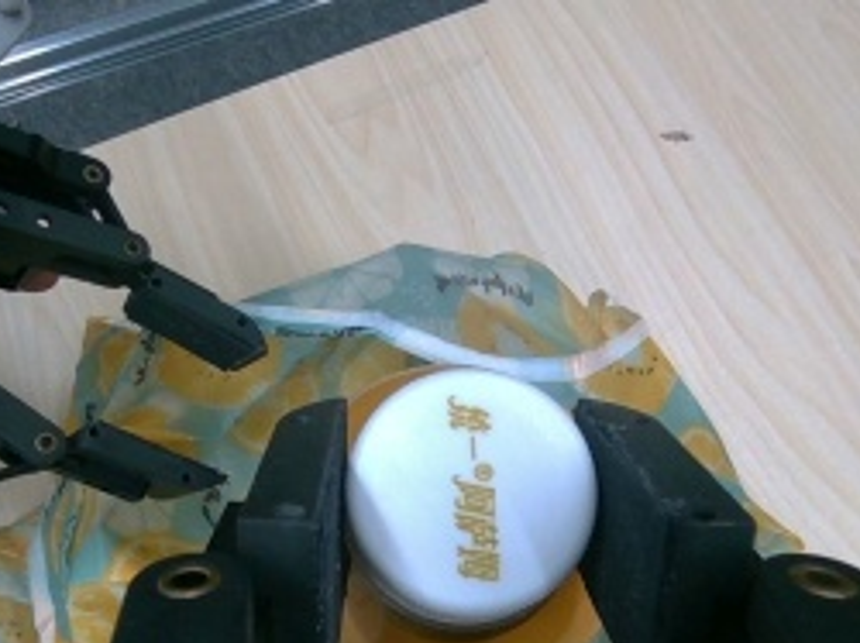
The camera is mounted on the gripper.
To grasp the white cap, what opening width is needed in cm?
The white cap measures 3.0 cm across.
